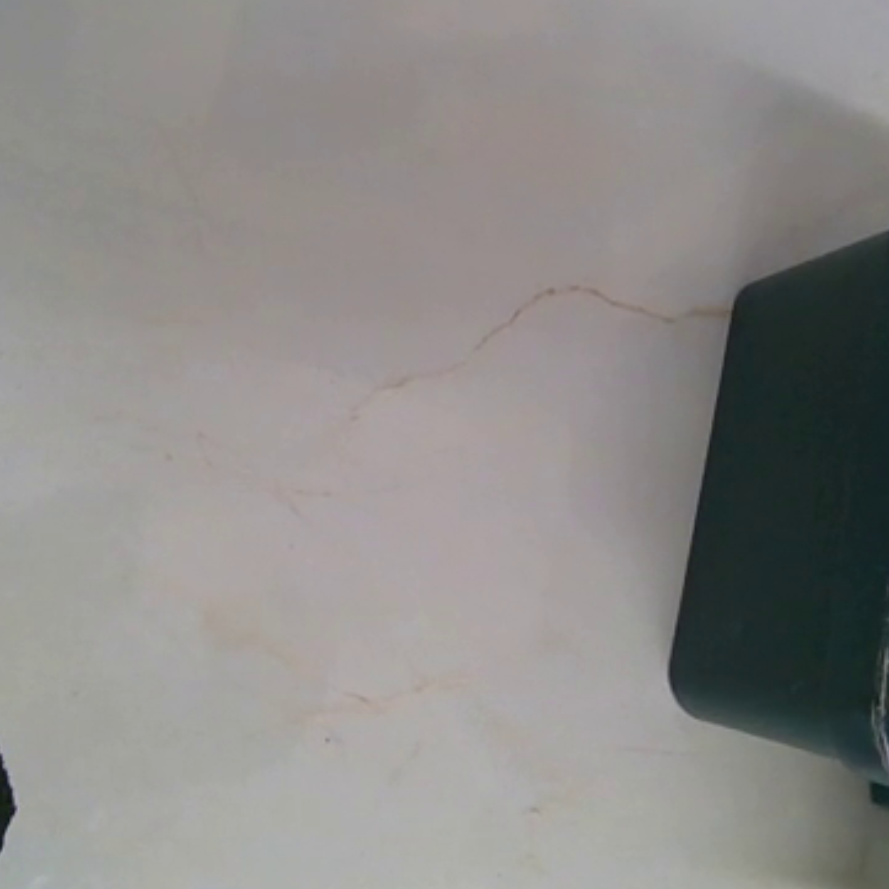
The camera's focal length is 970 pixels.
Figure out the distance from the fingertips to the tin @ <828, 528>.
14.0 cm.
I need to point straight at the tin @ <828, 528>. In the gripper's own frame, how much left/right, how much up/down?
Right by 7.8 cm / down by 4.3 cm.
